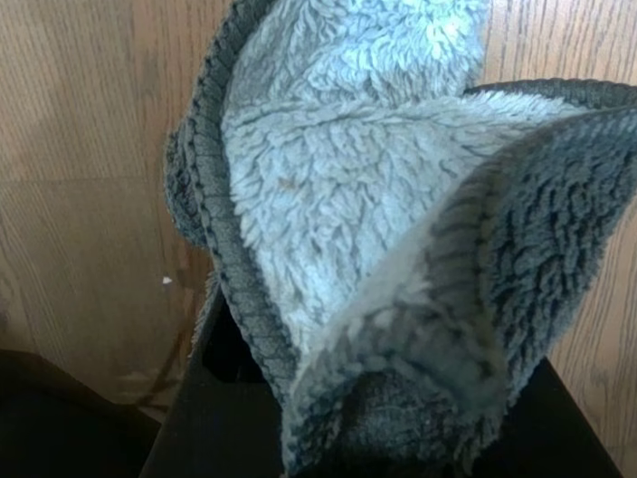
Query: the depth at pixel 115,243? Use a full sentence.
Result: In camera coordinates, pixel 115,243 has a depth of 0.483 m.
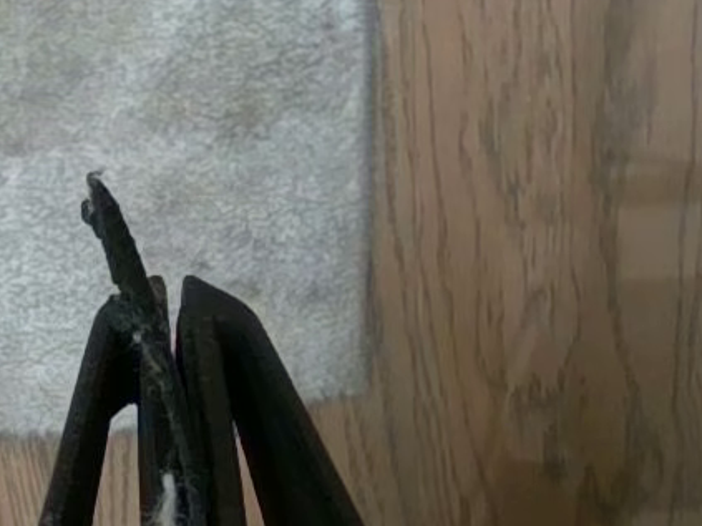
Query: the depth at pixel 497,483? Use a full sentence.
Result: In camera coordinates, pixel 497,483 has a depth of 0.550 m.
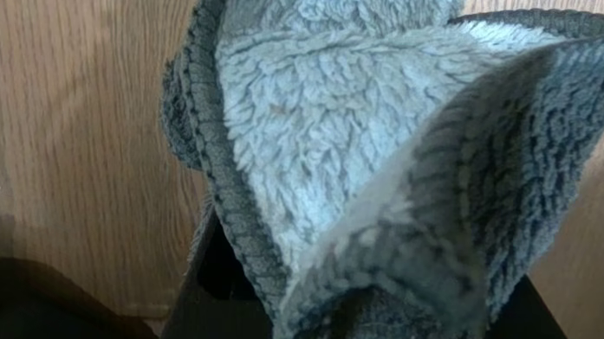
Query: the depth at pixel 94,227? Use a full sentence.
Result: In camera coordinates, pixel 94,227 has a depth of 0.514 m.
